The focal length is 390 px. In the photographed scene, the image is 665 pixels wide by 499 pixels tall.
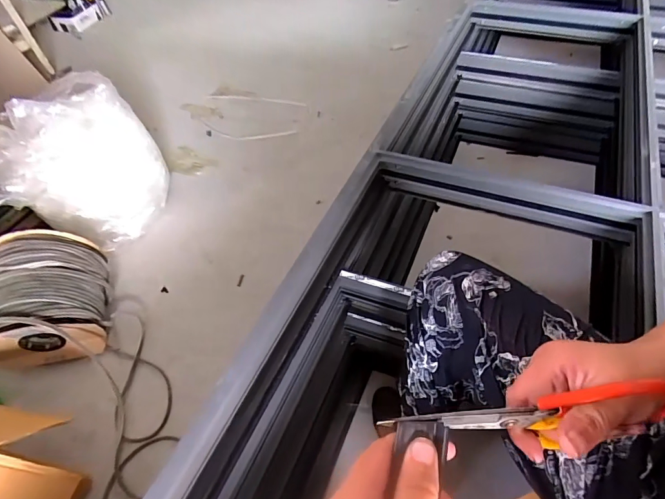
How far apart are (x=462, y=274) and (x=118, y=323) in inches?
38.40

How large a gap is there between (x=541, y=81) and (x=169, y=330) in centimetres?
140.6

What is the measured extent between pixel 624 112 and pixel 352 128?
991 millimetres

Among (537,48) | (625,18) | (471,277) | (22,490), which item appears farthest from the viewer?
(537,48)

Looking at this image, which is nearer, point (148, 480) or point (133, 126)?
point (148, 480)

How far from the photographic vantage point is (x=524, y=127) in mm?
1429

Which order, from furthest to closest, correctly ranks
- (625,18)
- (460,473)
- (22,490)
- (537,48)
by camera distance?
(537,48), (625,18), (460,473), (22,490)

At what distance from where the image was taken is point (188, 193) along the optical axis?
60.49 inches

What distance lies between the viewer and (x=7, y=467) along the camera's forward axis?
27.19 inches

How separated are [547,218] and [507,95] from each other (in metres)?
0.730

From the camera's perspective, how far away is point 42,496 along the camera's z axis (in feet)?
2.318

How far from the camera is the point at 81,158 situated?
47.98 inches

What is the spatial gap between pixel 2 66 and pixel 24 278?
5.287 feet

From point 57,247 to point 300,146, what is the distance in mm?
934

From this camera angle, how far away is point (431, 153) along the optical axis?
127.6 cm

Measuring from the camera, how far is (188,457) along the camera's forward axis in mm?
533

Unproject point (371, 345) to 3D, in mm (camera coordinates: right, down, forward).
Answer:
(86, 209, 822)

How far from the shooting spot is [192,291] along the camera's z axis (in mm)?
1229

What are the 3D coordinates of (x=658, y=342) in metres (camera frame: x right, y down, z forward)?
(0.237, 0.067, 0.257)

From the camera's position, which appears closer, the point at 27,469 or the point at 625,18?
the point at 27,469

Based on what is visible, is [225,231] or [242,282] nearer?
[242,282]

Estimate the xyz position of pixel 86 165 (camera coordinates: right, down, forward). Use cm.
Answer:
(-71.1, -24.2, 123.6)

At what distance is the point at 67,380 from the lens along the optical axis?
1.087 m
